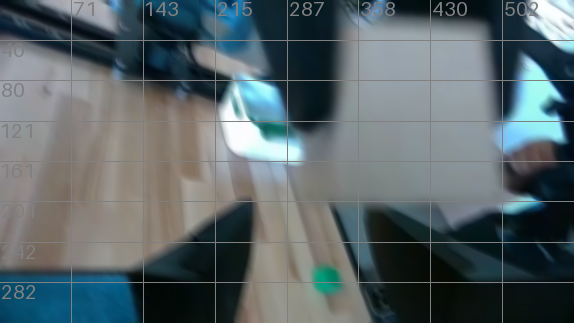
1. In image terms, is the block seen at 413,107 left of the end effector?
No.
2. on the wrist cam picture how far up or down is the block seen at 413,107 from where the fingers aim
Up: 0.046 m.
